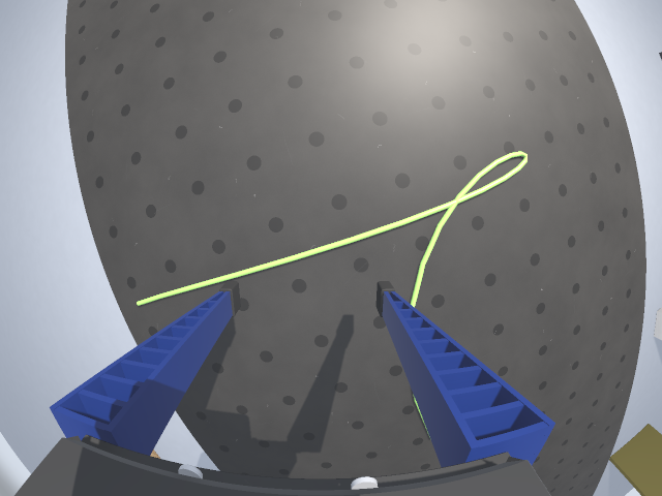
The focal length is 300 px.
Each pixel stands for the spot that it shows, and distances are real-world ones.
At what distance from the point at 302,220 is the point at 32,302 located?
1.935 m

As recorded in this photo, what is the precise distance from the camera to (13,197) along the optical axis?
3.232 ft

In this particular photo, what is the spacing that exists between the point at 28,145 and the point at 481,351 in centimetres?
200.5

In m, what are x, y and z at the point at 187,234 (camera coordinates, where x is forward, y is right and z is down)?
(0.211, -0.110, -0.011)

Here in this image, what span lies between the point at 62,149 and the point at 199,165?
144.5cm

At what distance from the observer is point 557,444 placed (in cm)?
24.9

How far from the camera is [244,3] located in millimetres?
180

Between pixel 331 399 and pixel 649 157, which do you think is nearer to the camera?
pixel 331 399

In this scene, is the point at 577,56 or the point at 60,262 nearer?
the point at 577,56

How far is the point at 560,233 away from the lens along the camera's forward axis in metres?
0.207

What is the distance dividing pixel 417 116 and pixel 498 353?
0.210 metres

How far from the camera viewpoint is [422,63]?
7.42 inches

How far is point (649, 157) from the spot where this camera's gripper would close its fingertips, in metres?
1.978

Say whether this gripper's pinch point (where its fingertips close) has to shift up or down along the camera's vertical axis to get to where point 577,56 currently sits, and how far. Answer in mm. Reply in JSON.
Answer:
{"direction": "up", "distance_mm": 217}

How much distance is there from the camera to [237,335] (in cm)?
22.4

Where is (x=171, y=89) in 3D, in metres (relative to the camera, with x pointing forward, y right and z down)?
(0.193, -0.129, -0.128)

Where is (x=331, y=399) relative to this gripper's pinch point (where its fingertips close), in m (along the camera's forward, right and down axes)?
(0.064, 0.014, 0.102)

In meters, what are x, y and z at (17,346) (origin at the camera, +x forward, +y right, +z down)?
(1.145, -2.160, 0.680)

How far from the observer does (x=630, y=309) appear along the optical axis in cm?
21.9

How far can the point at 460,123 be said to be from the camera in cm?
19.6

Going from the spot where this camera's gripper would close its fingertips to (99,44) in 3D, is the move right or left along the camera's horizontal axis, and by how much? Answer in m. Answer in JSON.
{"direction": "left", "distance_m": 0.215}

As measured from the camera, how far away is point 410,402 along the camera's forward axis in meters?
0.233

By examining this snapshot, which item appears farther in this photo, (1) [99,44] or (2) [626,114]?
(2) [626,114]

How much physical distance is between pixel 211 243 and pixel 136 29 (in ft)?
0.726

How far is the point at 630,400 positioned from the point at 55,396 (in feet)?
13.076
